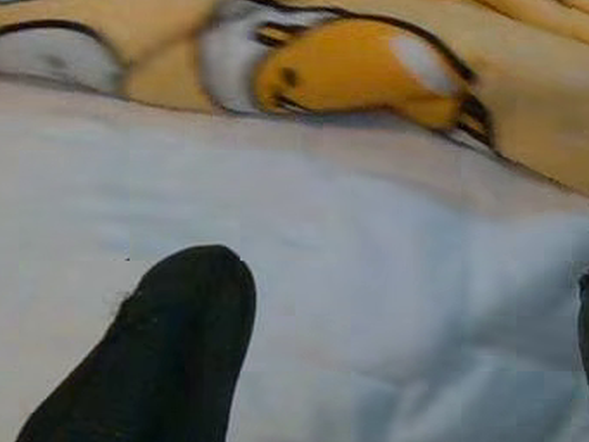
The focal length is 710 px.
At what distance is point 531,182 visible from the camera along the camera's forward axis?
363 mm

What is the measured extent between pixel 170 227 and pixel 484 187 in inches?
6.52

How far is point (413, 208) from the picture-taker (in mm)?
361

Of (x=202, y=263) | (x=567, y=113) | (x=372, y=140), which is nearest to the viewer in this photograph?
(x=202, y=263)

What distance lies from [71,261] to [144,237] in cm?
3.8

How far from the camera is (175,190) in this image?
1.289 ft

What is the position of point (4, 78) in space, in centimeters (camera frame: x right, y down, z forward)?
(-19.5, -9.6, 49.7)

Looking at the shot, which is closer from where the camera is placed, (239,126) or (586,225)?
(586,225)

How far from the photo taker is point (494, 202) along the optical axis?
0.359 m

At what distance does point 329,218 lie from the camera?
1.190 feet

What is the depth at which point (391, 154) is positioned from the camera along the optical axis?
381 millimetres

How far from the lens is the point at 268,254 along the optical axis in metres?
0.355

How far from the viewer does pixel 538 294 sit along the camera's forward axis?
1.125ft

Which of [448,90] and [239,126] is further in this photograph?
[239,126]

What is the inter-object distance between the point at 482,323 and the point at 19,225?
252 millimetres

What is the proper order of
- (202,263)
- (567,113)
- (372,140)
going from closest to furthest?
(202,263) < (567,113) < (372,140)

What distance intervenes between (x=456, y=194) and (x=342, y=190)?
0.195ft

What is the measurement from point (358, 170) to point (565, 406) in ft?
0.552

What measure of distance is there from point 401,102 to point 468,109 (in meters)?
0.036

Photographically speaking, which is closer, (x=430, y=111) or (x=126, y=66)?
(x=430, y=111)

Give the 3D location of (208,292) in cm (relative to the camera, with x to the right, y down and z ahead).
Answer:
(-1.0, 0.9, 8.7)

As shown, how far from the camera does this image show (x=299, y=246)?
0.355 meters

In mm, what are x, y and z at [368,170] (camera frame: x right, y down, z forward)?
(40, -27, 378)
